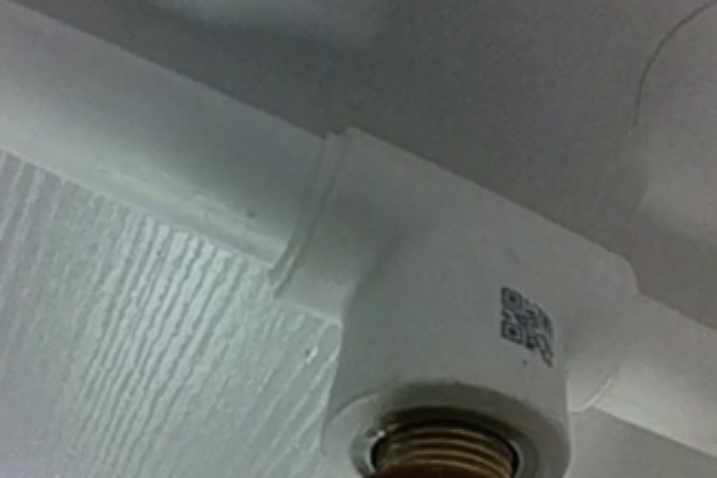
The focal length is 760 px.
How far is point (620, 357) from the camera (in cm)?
13.6
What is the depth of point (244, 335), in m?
0.166
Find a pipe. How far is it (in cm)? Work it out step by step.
Location: (94, 113)
Endpoints: (56, 173), (112, 47)
Apparent size = √((112 - 56)² + (173 - 47)²) = 138 px
Physical size ≈ 2.4 cm
Depth = focal length · physical size / apparent size = 760 · 2.4 / 138 = 13.2 cm
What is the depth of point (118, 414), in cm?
17.4
